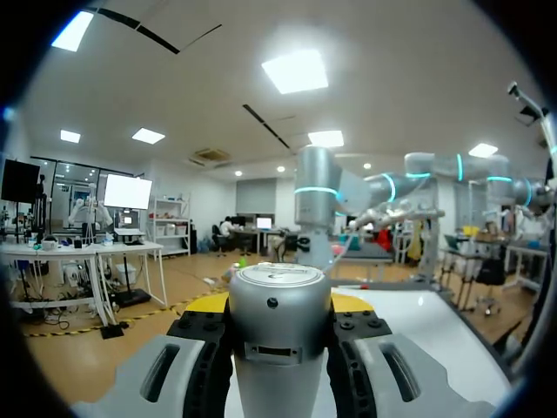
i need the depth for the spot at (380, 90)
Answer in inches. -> ~64.6in
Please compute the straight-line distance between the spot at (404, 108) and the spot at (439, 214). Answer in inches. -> ~60.2in
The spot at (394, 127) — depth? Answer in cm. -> ~242.2cm
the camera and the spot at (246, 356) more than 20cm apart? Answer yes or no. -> No
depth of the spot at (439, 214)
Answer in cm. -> ~153.9cm
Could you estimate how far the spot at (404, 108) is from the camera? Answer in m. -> ~1.849m
